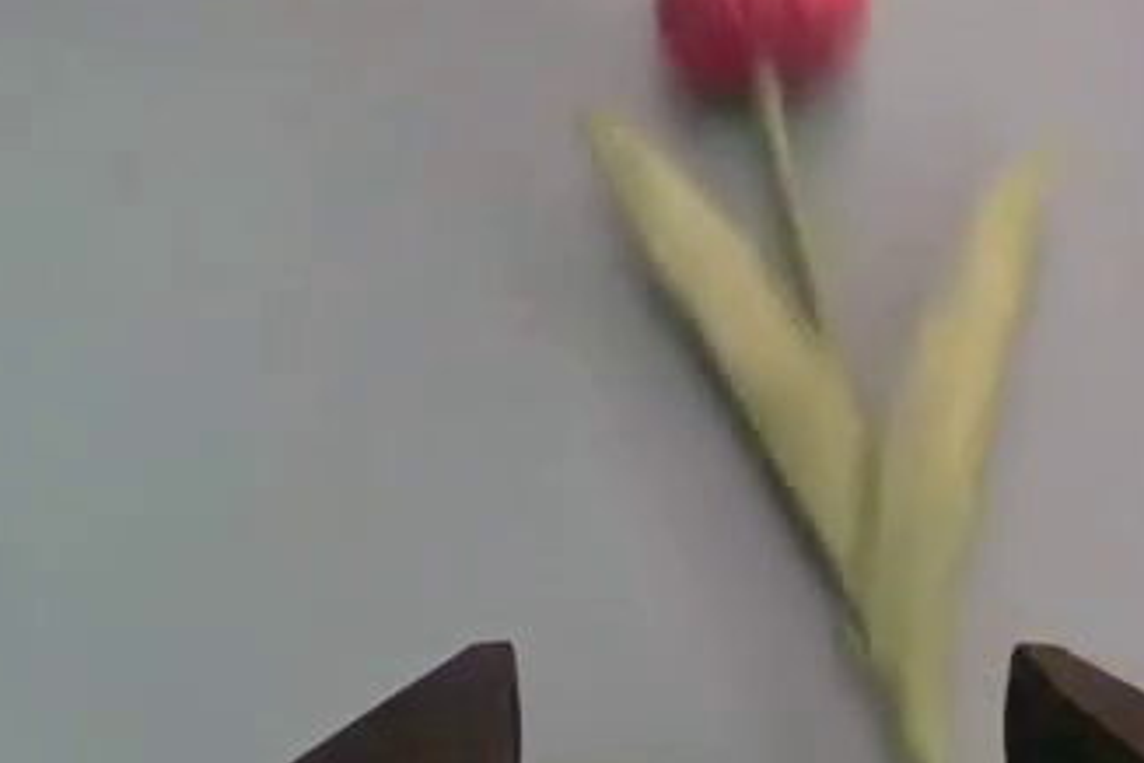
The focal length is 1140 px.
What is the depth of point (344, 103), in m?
0.220
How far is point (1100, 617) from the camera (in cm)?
17.0
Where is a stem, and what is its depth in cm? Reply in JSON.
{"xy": [767, 78], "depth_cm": 19.6}
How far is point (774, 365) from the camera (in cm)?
18.0
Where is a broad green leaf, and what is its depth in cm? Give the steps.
Location: (774, 358)
Opposite edges: (715, 363), (799, 313)
Span in the image = √((799 - 715)² + (363 - 313)²) = 98 px
Physical span ≈ 1.6 cm
Depth = focal length × physical span / span in the image = 1140 × 1.6 / 98 = 18.6 cm
